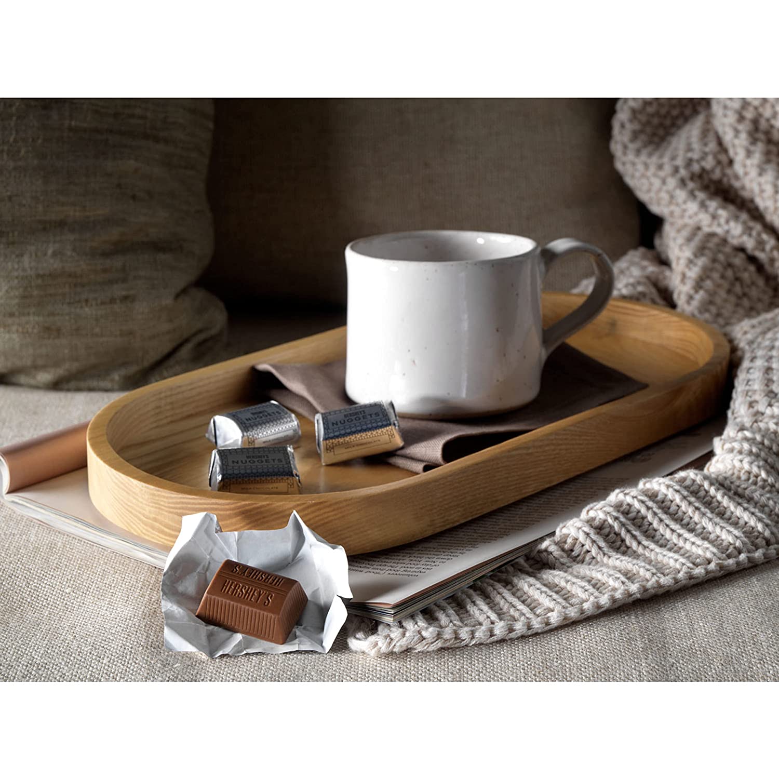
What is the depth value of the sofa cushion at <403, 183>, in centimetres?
around 81.5 cm
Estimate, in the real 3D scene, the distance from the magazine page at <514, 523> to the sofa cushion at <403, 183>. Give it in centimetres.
around 32.4 cm
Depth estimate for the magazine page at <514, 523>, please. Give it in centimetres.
around 54.4 cm
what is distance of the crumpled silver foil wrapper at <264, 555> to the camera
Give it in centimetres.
around 50.0 cm
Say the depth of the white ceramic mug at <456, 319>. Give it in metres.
around 0.579 m
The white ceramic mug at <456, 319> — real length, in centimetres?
around 11.3 cm
